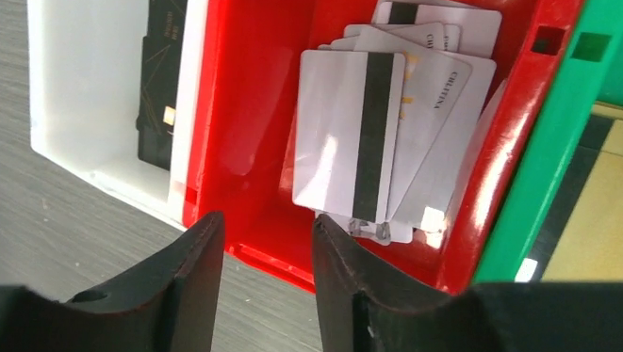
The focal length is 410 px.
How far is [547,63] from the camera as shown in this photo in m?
0.116

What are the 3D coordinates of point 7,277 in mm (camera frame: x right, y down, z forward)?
(-354, 118, 439)

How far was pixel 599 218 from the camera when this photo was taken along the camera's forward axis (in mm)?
177

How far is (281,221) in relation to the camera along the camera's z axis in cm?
24.0

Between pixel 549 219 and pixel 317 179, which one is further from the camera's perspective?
pixel 317 179

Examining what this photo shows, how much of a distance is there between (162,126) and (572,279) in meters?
0.241

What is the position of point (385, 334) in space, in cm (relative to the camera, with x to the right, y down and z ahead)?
(1.0, 2.1, 5.5)

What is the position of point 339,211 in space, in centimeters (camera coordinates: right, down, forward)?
(1.5, 1.9, 22.4)

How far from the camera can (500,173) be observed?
12.6cm

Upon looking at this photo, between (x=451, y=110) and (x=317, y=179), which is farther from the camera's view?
(x=317, y=179)

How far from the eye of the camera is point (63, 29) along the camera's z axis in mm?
215

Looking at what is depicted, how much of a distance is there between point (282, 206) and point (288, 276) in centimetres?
5.0

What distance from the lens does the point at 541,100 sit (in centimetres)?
11.9

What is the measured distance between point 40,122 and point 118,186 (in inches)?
2.34

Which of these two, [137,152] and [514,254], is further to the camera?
[137,152]

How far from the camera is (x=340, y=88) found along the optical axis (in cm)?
21.0

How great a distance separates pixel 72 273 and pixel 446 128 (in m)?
0.368

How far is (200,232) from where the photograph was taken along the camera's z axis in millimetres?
118

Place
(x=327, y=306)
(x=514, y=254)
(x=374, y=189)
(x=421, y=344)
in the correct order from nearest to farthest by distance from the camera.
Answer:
(x=421, y=344) < (x=327, y=306) < (x=514, y=254) < (x=374, y=189)

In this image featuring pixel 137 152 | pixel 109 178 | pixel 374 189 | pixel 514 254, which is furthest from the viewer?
pixel 137 152

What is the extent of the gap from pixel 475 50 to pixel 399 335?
16.7cm

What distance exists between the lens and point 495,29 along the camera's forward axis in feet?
0.599

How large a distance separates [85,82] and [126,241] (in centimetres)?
14.8
